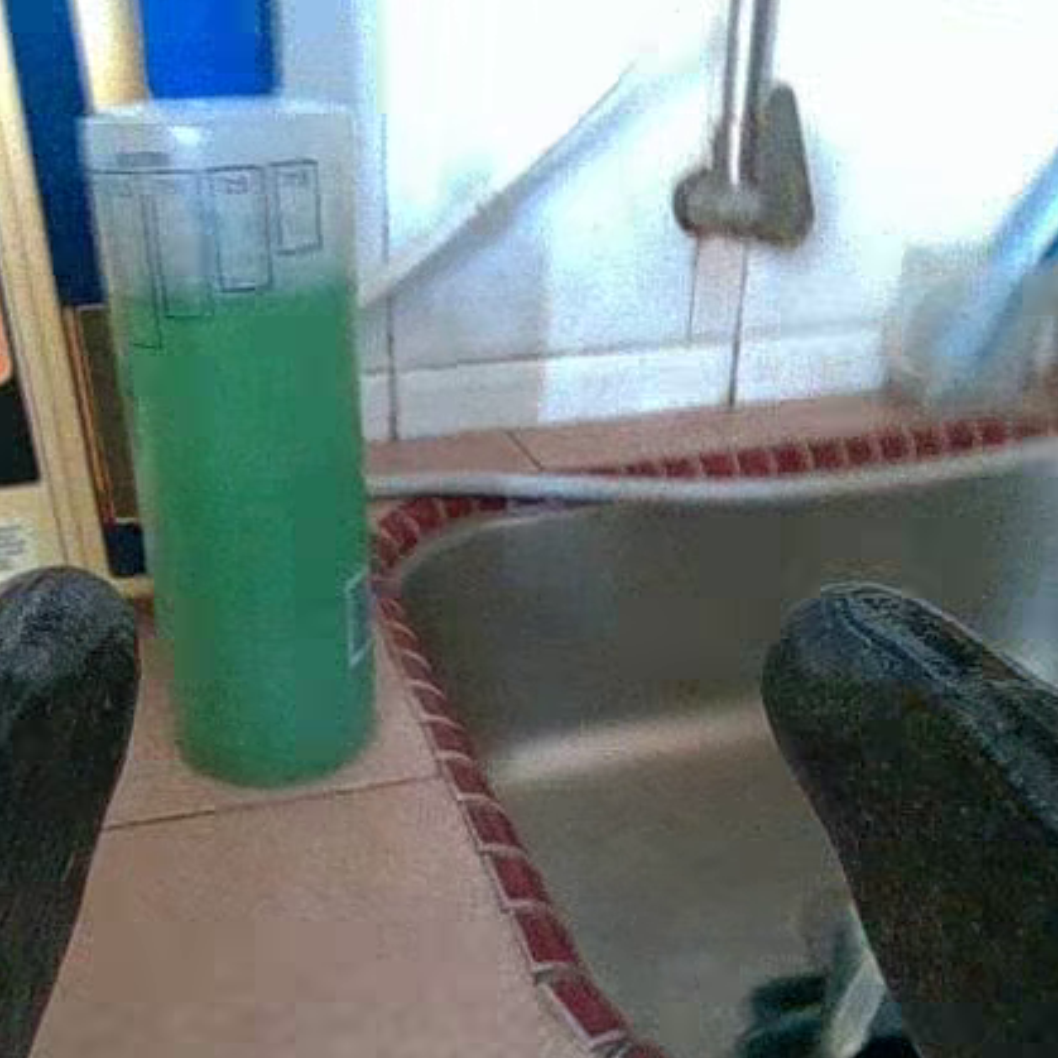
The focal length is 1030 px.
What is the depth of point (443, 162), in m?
0.461
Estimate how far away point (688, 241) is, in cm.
50.3
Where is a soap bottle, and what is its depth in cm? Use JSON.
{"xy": [246, 531], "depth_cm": 23.8}
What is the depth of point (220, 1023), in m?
0.210
